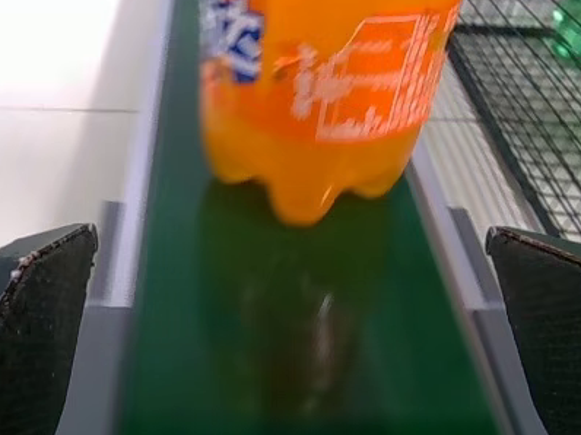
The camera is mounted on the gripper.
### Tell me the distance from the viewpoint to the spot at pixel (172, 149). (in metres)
approx. 0.188 metres

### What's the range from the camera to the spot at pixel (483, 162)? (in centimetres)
approx. 30.4 centimetres

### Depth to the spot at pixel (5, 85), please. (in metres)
approx. 0.323 metres

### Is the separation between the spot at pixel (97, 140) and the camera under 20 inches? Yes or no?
yes

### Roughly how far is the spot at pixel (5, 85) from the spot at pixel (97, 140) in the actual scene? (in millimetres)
approx. 82 millimetres

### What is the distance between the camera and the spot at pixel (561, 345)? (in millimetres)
approx. 84 millimetres

